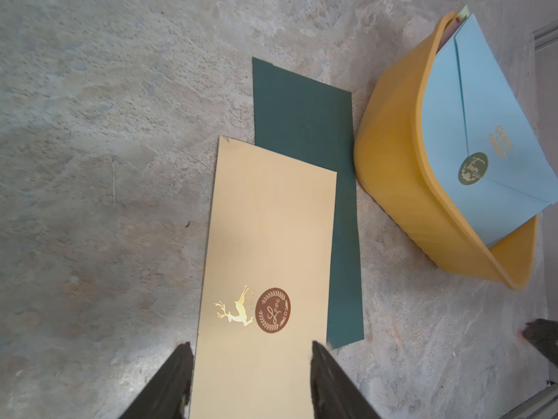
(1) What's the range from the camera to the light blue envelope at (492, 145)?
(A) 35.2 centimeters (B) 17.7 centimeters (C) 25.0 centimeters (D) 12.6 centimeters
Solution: C
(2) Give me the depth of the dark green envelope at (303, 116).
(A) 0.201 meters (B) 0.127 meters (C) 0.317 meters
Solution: A
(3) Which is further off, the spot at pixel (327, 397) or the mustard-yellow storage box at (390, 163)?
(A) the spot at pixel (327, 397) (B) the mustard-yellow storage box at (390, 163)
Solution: B
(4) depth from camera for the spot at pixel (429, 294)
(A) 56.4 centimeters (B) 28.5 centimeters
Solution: B
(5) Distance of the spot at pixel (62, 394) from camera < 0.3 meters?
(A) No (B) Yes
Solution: B
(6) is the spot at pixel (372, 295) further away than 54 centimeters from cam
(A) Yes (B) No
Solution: B
